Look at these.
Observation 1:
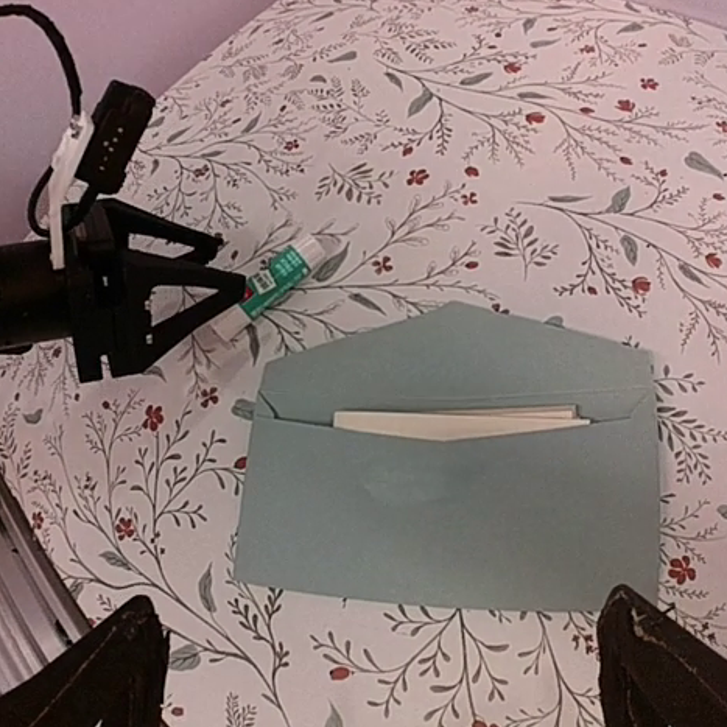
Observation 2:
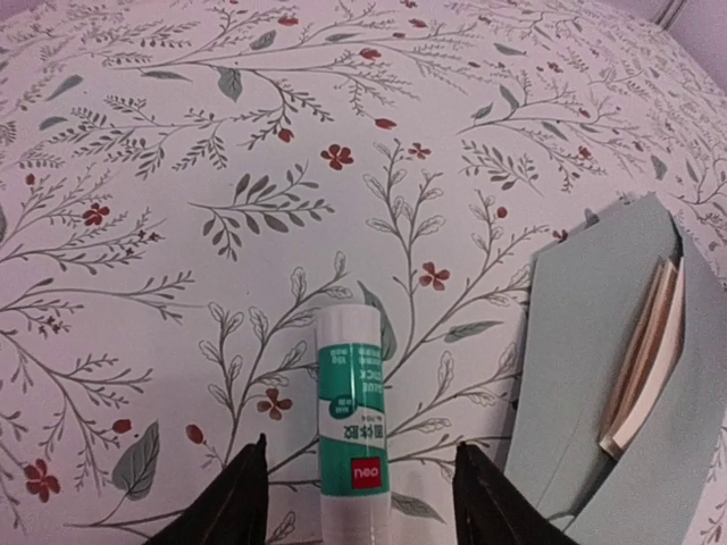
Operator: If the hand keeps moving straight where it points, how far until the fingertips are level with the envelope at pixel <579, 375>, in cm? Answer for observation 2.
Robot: 5.6
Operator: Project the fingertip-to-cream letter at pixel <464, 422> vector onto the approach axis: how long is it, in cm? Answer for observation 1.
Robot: 15.4
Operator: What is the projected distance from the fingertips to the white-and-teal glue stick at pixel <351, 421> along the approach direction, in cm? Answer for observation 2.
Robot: 2.1
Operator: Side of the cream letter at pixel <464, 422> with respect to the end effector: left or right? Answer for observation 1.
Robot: right
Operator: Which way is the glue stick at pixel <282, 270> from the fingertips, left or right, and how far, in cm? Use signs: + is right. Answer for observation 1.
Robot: -5.9
